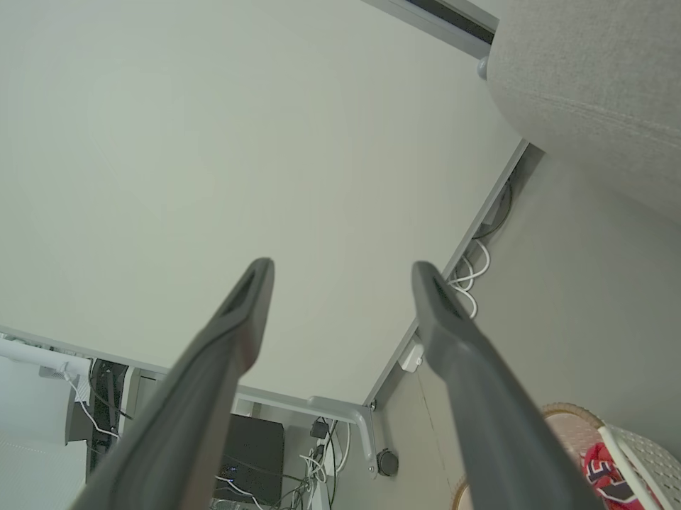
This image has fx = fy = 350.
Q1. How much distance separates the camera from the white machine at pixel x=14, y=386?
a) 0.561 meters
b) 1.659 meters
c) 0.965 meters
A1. c)

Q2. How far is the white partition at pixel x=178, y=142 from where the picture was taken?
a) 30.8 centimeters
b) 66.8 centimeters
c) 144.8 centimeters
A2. b)

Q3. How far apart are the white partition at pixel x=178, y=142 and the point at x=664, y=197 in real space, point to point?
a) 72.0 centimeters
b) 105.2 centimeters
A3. a)

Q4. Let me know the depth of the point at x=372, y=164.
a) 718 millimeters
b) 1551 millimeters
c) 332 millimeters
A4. a)

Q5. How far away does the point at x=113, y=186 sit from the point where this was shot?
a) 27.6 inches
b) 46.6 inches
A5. a)

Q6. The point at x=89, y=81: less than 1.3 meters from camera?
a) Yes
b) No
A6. a)

